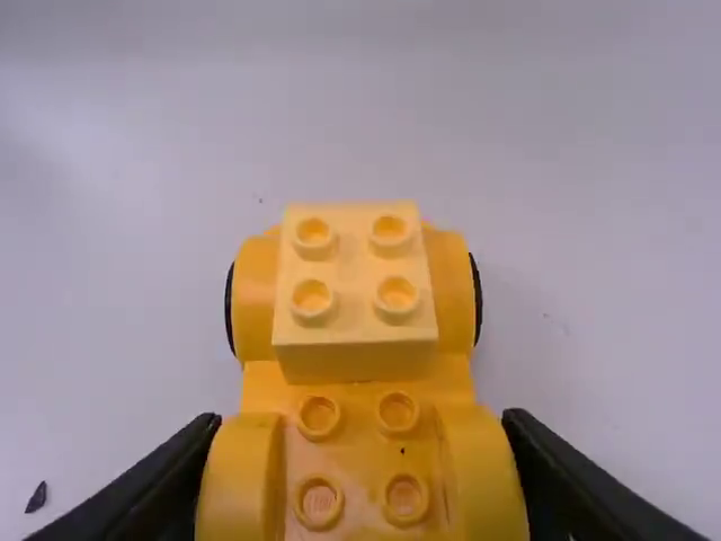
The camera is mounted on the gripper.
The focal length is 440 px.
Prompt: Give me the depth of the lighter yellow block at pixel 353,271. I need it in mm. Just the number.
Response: 87

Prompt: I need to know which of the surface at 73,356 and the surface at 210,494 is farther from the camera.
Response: surface at 73,356

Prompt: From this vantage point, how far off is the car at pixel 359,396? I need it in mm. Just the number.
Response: 86

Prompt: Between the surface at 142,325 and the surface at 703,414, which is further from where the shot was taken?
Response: surface at 142,325

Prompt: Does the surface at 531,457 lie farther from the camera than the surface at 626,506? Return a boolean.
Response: true

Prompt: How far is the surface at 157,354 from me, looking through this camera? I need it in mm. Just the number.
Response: 128

